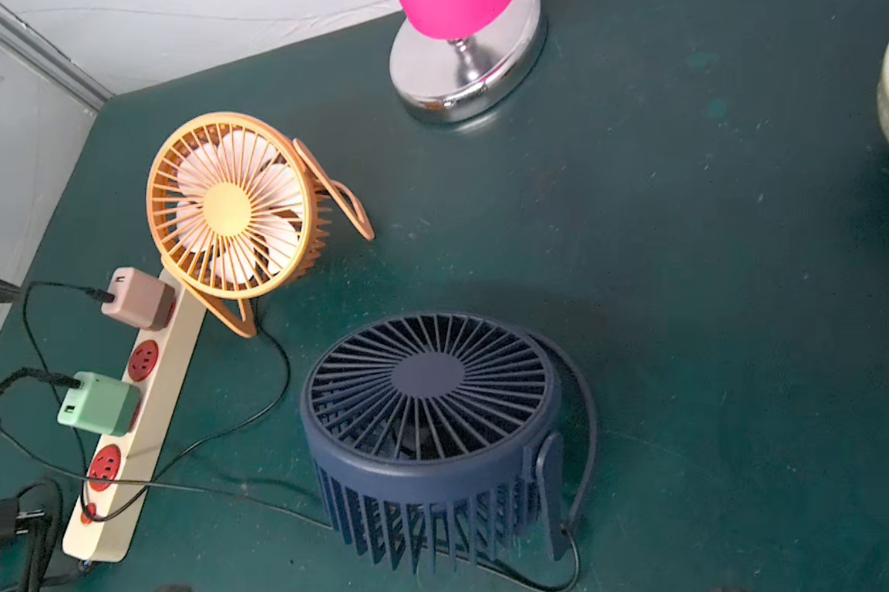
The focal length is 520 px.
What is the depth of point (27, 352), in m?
0.637
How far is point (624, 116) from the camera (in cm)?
38.7
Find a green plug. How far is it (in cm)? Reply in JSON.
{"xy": [99, 406], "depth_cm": 42.3}
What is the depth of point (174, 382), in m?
0.478
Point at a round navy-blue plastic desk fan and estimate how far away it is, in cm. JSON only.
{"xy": [433, 394], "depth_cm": 25.2}
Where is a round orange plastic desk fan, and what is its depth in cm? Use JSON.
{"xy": [238, 182], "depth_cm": 40.0}
